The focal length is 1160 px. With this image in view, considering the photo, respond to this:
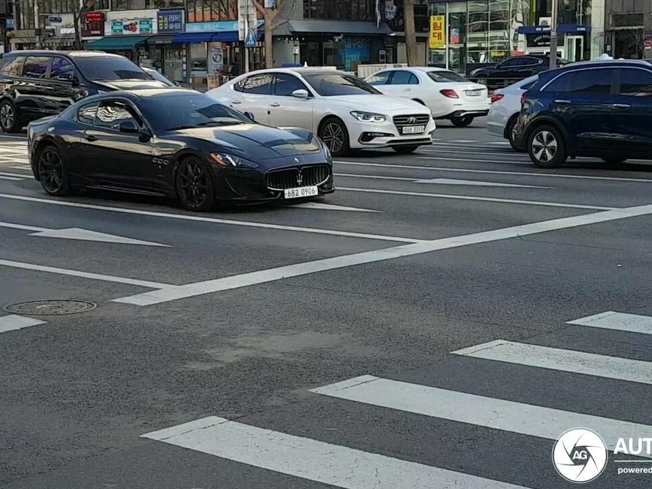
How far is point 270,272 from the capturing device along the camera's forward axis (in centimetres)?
980

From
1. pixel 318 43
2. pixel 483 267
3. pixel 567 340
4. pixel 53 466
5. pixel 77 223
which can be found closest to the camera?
pixel 53 466

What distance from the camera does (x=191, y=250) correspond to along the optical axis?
36.3 ft

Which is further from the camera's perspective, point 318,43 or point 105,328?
point 318,43

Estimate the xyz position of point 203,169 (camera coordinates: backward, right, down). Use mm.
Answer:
(-13754, -1450, -888)

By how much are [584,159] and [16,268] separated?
37.7ft

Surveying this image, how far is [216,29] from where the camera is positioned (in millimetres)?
68082

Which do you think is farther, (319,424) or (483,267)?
(483,267)

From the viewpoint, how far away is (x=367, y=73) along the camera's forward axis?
43.8 metres

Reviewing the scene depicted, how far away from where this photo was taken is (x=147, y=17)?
7260cm

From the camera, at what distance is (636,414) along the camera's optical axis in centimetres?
564

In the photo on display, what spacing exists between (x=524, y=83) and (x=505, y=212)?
32.6ft

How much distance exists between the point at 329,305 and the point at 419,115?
504 inches

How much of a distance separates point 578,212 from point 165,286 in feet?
18.1

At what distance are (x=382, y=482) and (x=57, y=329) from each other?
147 inches

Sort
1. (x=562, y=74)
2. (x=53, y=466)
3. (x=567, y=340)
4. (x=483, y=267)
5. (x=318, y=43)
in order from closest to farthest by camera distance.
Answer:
(x=53, y=466) < (x=567, y=340) < (x=483, y=267) < (x=562, y=74) < (x=318, y=43)

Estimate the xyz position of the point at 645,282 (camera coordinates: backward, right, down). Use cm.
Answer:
(-903, 248, 29)

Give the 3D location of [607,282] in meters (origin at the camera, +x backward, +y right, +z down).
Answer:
(-9.07, 2.20, 0.29)

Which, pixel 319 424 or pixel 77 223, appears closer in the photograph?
pixel 319 424

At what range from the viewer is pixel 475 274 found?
9.46 m

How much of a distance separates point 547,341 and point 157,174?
8057 millimetres

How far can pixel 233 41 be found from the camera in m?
67.0

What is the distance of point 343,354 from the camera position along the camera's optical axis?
702 centimetres
